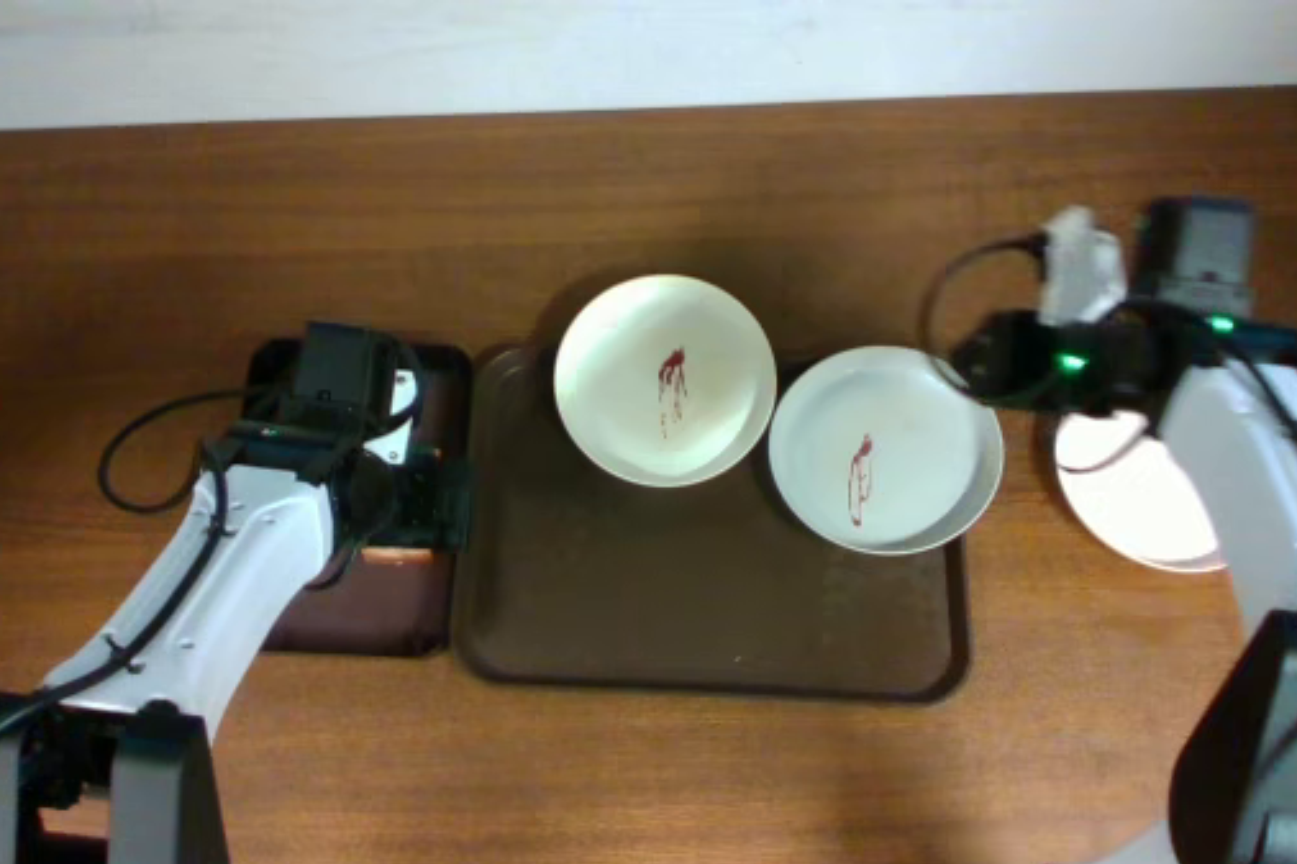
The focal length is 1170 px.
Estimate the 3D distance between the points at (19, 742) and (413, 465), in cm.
39.1
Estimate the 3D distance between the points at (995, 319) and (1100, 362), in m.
0.09
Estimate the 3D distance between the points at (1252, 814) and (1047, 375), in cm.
36.8
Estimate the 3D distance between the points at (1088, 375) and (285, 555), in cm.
49.5
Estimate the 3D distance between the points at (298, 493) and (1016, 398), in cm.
46.5
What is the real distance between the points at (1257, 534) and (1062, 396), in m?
0.25
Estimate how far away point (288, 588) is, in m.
0.59
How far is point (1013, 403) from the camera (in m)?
0.77
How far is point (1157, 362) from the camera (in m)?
0.62
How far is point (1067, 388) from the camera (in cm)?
75.5
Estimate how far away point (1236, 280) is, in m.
0.66
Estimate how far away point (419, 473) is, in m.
0.81
